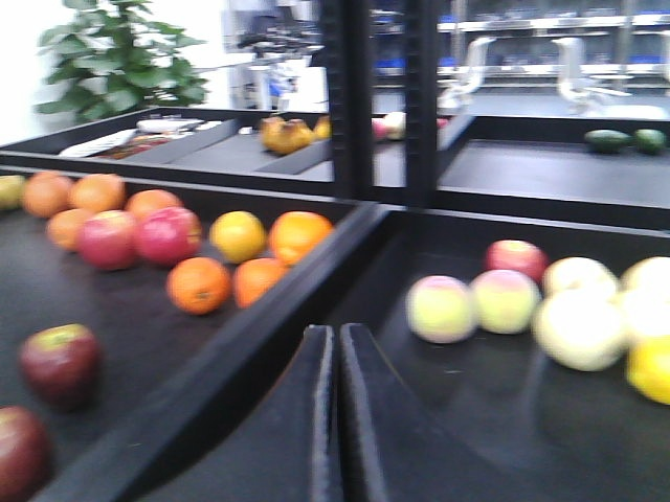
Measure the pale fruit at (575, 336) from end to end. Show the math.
Actual size ~ 8.1 cm
Edges: (558, 362), (602, 298)
Size in pixels = sqrt((602 - 558)**2 + (362 - 298)**2) = 78 px
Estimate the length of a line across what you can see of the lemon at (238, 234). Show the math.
Actual size ~ 7.6 cm
Edges: (221, 252), (256, 217)
Size in pixels = sqrt((256 - 221)**2 + (252 - 217)**2) = 49 px
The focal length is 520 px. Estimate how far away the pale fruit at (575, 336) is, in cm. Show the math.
Distance = focal length * actual size / size in pixels = 520 * 8.1 / 78 = 54.0 cm
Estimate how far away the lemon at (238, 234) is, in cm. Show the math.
Distance = focal length * actual size / size in pixels = 520 * 7.6 / 49 = 80.7 cm
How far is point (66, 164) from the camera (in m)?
1.243
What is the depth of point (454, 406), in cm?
51.2
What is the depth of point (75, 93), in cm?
283.2
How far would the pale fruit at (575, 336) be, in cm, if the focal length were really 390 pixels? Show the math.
Distance = focal length * actual size / size in pixels = 390 * 8.1 / 78 = 40.5 cm
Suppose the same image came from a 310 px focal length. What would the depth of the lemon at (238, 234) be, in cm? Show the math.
Distance = focal length * actual size / size in pixels = 310 * 7.6 / 49 = 48.1 cm
